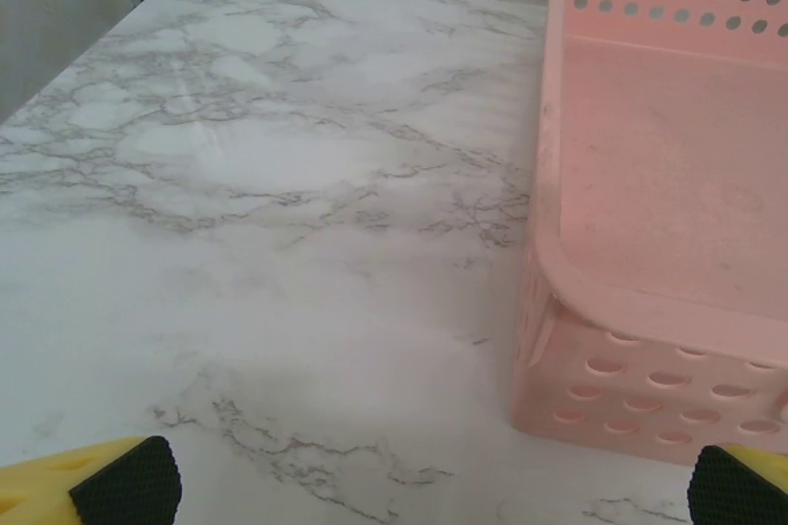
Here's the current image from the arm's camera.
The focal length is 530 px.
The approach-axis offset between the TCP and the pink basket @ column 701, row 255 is 5.2 inches.
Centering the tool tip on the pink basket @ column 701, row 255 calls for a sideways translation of 4.3 inches to the right.
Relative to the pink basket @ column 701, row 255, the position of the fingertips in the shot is lower.
